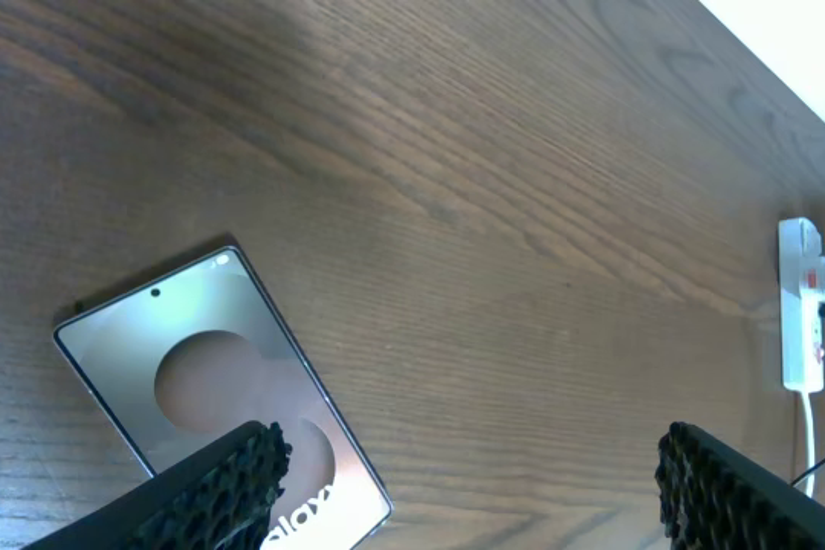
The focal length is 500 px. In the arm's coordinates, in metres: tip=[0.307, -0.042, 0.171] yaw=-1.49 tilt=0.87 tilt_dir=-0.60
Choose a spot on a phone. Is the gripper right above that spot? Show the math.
Phone: pixel (185, 356)
Spot straight below the gripper: (246, 399)
Offset right in the image ≈ -0.028 m
Offset up in the image ≈ 0.019 m
Image right, in the arm's axes = (cos(yaw), sin(yaw)) = (cos(-1.49), sin(-1.49)) = (0.081, -0.997)
Image up, in the arm's axes = (-sin(yaw), cos(yaw)) = (0.997, 0.081)
Move = offset right * image right + offset up * image up = -0.028 * (0.081, -0.997) + 0.019 * (0.997, 0.081) = (0.017, 0.029) m
Target = tip + move = (0.307, -0.042) + (0.017, 0.029) = (0.324, -0.013) m
Distance to move = sqrt(0.017^2 + 0.029^2) = 0.034 m
Lined up (within 0.02 m)? 0.034 >= 0.02, so no
